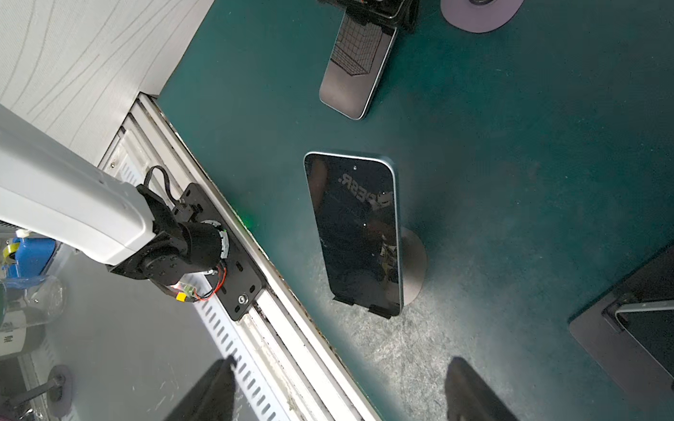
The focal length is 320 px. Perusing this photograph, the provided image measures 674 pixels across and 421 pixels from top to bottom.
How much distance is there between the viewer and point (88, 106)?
1.774 ft

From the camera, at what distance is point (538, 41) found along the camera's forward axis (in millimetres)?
302

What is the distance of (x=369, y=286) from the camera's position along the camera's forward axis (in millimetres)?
277

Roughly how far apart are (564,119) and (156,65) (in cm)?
61.7

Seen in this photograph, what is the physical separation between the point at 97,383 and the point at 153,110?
0.45m

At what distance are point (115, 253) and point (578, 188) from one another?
420 millimetres

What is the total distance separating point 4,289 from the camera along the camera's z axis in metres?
0.55

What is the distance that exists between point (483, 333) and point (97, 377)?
2.043ft

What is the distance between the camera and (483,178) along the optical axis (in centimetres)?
31.7

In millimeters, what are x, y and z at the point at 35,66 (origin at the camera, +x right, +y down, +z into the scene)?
(-433, -195, 457)

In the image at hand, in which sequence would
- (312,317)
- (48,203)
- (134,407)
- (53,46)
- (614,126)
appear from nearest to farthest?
1. (48,203)
2. (614,126)
3. (312,317)
4. (53,46)
5. (134,407)

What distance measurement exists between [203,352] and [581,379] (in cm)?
43.6

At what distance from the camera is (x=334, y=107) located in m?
0.40

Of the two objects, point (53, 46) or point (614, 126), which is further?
point (53, 46)

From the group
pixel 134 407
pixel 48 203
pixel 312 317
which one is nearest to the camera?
pixel 48 203

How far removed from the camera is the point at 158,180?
0.54m

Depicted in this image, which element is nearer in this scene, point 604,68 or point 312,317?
point 604,68

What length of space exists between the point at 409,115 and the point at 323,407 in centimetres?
32.7

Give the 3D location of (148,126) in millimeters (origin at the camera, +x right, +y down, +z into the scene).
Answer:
(-329, -139, 562)

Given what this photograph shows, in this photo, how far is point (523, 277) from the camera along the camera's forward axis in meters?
0.30

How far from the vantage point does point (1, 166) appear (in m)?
0.20

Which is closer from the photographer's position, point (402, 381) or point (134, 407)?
point (402, 381)

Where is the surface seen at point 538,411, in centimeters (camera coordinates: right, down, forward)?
(17.4, 16.2, 28.7)
